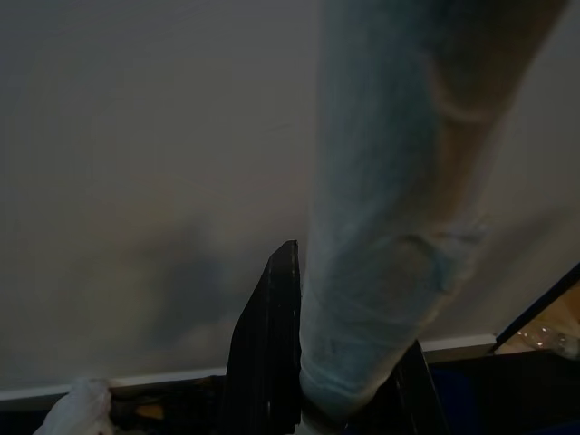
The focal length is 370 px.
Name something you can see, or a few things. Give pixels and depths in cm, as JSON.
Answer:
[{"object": "blurred pale handle", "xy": [381, 236], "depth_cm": 5.5}]

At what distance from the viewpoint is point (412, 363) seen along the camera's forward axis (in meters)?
0.068

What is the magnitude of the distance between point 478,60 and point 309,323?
0.045 metres

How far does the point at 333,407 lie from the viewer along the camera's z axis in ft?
0.215

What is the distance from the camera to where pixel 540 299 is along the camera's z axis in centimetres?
65.7

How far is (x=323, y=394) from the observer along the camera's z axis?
6.4cm

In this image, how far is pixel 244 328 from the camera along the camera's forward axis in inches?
2.93

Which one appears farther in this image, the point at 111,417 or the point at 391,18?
the point at 111,417

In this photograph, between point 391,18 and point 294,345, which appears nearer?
point 391,18

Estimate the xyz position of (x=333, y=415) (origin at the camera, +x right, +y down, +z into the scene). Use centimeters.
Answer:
(0.8, 3.6, 6.7)

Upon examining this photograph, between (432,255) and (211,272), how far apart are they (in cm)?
39.5

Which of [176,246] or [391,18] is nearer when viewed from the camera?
[391,18]

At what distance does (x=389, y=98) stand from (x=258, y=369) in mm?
50

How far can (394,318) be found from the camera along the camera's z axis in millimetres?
60

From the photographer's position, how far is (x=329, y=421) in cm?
6.8

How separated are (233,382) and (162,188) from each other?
0.303m

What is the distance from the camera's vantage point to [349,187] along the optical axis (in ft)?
0.180

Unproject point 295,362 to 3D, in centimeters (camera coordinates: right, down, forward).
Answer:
(0.1, 2.7, 6.8)
